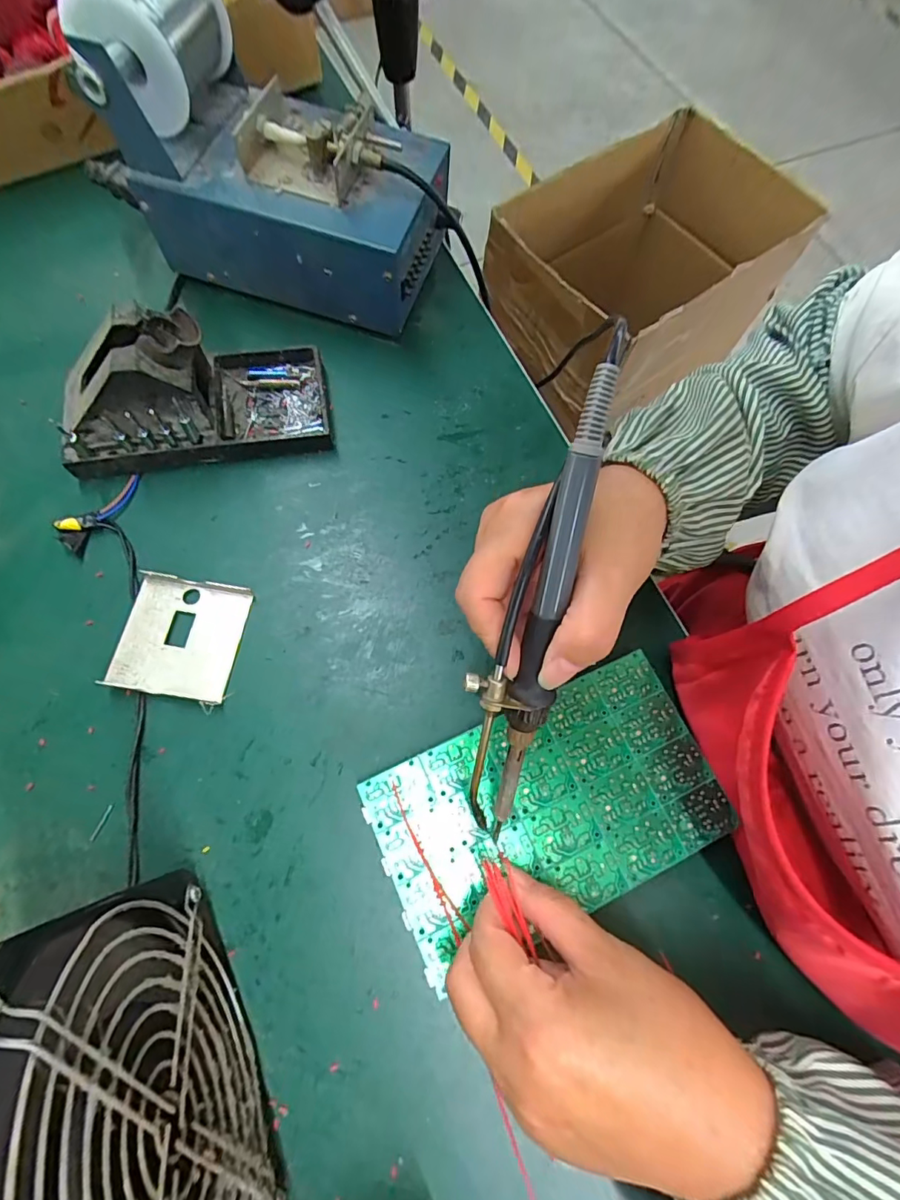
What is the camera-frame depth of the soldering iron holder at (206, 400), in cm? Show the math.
Edges: (63, 400), (324, 367)
Actual size across the view ≈ 16.5 cm
Apparent size = sqrt((324 - 63)^2 + (400 - 367)^2) = 263 px
Focal length ≈ 500 px
Distance from the camera = focal length * actual size / apparent size = 500 * 16.5 / 263 = 31.4 cm
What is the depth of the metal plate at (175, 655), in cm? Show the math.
Edges: (193, 581), (157, 696)
Actual size across the view ≈ 6.9 cm
Apparent size = sqrt((193 - 157)^2 + (696 - 581)^2) = 121 px
Distance from the camera = focal length * actual size / apparent size = 500 * 6.9 / 121 = 28.5 cm
